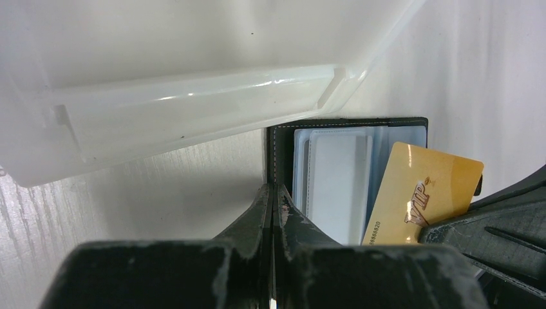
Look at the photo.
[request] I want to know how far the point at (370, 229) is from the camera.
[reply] Around 7.4 inches.
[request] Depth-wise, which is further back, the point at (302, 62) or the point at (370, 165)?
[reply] My answer is the point at (370, 165).
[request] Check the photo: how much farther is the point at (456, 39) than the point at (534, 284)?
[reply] It's 3.7 inches farther away.
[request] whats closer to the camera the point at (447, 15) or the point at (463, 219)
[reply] The point at (463, 219), I think.
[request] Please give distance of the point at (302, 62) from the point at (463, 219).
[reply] About 5.3 inches.
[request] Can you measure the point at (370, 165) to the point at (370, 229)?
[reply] Just about 1.7 inches.
